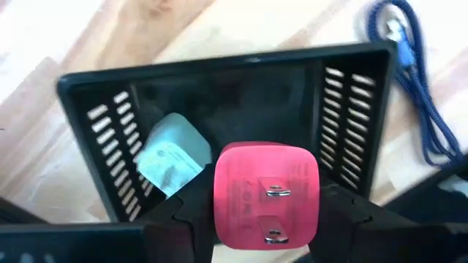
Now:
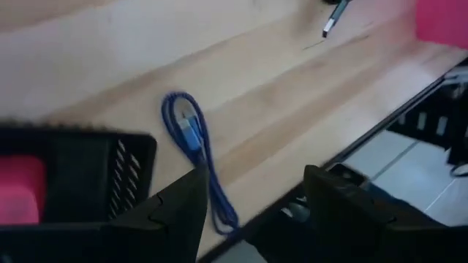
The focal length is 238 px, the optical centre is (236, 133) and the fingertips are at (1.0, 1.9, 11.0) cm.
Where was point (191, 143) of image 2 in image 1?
[403, 58]
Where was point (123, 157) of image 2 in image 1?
[338, 81]
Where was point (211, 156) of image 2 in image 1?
[426, 71]
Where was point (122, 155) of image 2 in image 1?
[336, 80]
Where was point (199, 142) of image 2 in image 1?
[411, 56]
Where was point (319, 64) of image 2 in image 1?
out of view
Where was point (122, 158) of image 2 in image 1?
[336, 82]
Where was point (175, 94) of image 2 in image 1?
[382, 2]
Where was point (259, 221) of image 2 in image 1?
out of view
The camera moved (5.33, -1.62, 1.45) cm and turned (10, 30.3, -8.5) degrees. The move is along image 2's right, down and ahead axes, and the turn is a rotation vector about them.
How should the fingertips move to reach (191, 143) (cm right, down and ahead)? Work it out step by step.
In image 1: (403, 58)
Lens distortion: small
Without the rotation = (403, 58) rotated by (-10, -30.3, 8.5) degrees = (258, 123)
Disparity in x = 258 - 191 = 67 px
Pixels from centre = 258 - 236 = 22 px
Depth = (focal length * move right - pixels from centre * move ahead) / disparity = (238 * 5.33 - 22 * 1.45) / 67 = (1268.54 - 31.9) / 67 = 1236.64 / 67 = 18.5 cm
Right of the camera = (x - centre x) * depth / focal length = (191 - 236) * 18.5 / 238 = -3.5 cm
Down from the camera = (y - centre y) * depth / focal length = (143 - 133) * 18.5 / 238 = 0.8 cm
From the fingertips = (right, down, depth) - fingertips = (-3.5, 0.8, 18.5) - (1.0, 1.9, 11.0) = (-4.5, -1.1, 7.5) cm
Would the fingertips close on that exact spot? no
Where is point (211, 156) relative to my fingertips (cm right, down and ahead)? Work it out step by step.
In image 1: (426, 71)
Lens distortion: small
Without the rotation = (426, 71) rotated by (-10, -30.3, 8.5) degrees = (272, 137)
Disparity in x = 272 - 211 = 61 px
Pixels from centre = 272 - 236 = 36 px
Depth = (focal length * move right - pixels from centre * move ahead) / disparity = (238 * 5.33 - 36 * 1.45) / 61 = (1268.54 - 52.2) / 61 = 1216.34 / 61 = 19.9 cm
Right of the camera = (x - centre x) * depth / focal length = (211 - 236) * 19.9 / 238 = -2.1 cm
Down from the camera = (y - centre y) * depth / focal length = (156 - 133) * 19.9 / 238 = 1.9 cm
From the fingertips = (right, down, depth) - fingertips = (-2.1, 1.9, 19.9) - (1.0, 1.9, 11.0) = (-3.1, 0.0, 8.9) cm
Would the fingertips close on that exact spot? no
